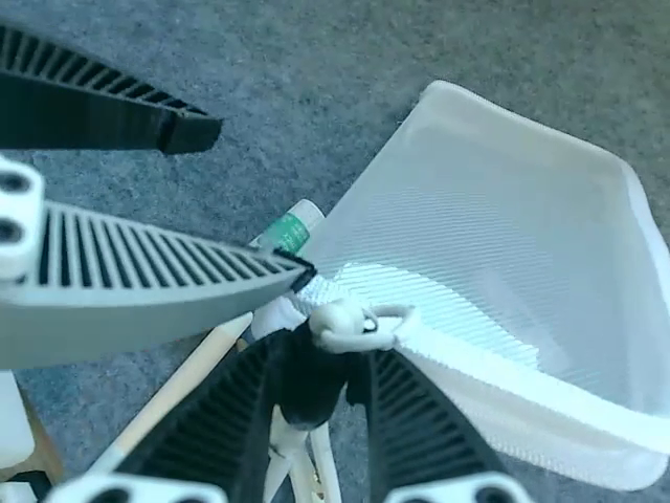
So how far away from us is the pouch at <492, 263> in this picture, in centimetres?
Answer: 24.7cm
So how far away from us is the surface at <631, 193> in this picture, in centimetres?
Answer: 27.2cm
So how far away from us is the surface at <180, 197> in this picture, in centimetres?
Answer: 25.8cm
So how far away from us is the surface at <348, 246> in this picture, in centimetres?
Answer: 24.2cm
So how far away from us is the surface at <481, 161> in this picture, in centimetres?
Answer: 28.0cm
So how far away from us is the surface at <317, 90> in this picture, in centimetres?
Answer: 30.1cm
